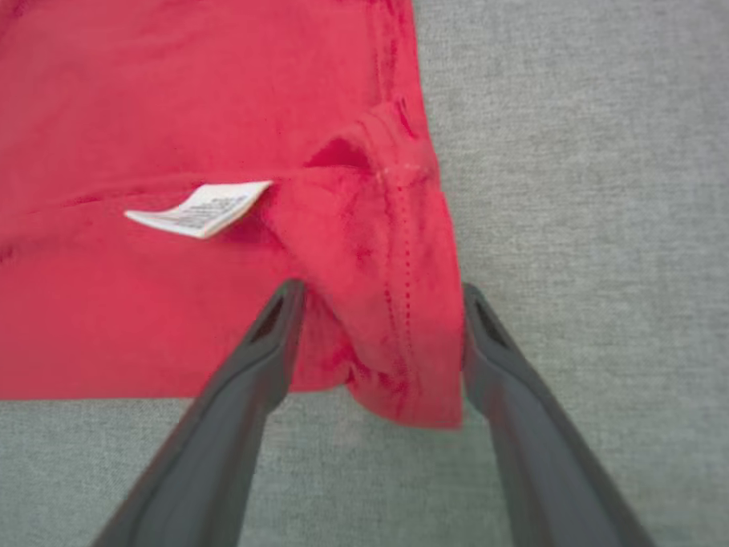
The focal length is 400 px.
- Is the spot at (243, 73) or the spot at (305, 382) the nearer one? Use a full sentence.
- Between the spot at (243, 73) and the spot at (305, 382), the lens is nearest to the spot at (305, 382).
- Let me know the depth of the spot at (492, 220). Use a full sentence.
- The picture puts the spot at (492, 220) at a depth of 0.125 metres.
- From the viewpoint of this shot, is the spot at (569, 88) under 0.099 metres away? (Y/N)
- N.
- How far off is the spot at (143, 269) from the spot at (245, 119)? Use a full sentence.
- The 3D distance between the spot at (245, 119) and the spot at (143, 269) comes to 0.068 metres.
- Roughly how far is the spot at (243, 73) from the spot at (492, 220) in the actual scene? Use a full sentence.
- A string stretched from the spot at (243, 73) to the spot at (492, 220) would measure 0.114 metres.
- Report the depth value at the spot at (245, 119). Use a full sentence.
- By my estimate, the spot at (245, 119) is 0.153 metres from the camera.
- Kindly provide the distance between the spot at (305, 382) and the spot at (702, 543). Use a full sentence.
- The 3D distance between the spot at (305, 382) and the spot at (702, 543) comes to 0.120 metres.
